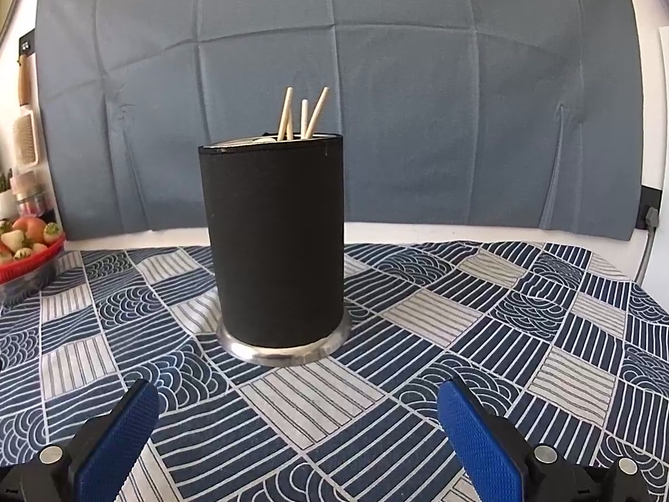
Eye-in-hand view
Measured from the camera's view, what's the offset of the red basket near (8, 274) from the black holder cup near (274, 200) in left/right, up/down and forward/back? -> Left 34.9 cm / down 3.9 cm / forward 11.9 cm.
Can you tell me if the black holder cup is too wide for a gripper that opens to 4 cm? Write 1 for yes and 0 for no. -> 1
